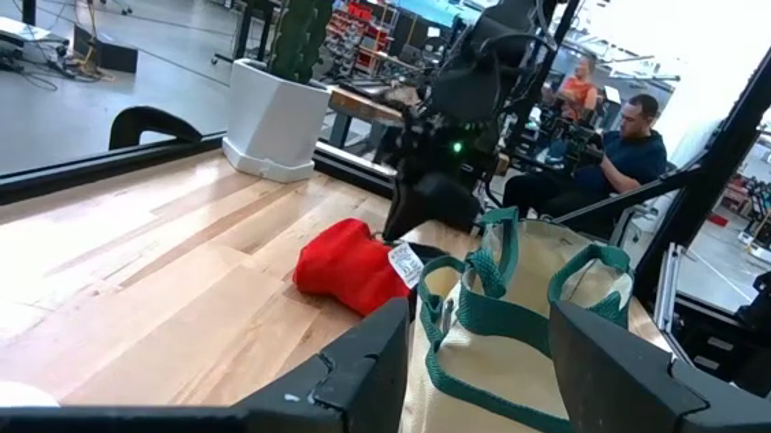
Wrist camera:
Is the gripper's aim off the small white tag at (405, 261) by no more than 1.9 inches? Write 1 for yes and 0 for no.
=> 0
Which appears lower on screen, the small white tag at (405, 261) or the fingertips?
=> The fingertips.
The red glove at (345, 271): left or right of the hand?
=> Left.
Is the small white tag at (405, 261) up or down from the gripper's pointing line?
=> Down.
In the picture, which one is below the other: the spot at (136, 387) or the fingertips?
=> The spot at (136, 387).
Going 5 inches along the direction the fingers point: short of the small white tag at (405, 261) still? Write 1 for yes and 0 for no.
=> 1
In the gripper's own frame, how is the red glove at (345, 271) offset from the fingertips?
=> Left: 3.8 inches / down: 3.9 inches / forward: 10.6 inches.
